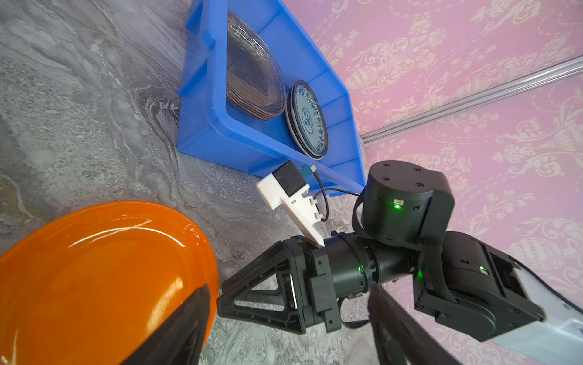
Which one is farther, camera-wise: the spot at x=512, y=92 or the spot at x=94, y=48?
the spot at x=512, y=92
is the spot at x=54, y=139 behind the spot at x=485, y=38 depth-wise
no
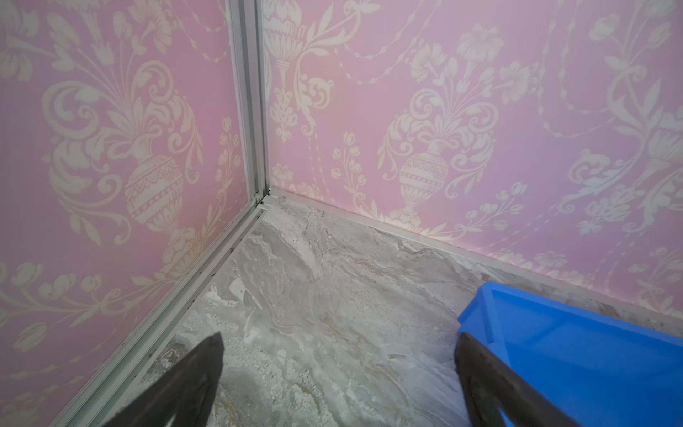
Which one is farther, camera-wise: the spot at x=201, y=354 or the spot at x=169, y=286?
the spot at x=169, y=286
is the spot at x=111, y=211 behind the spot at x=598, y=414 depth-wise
no
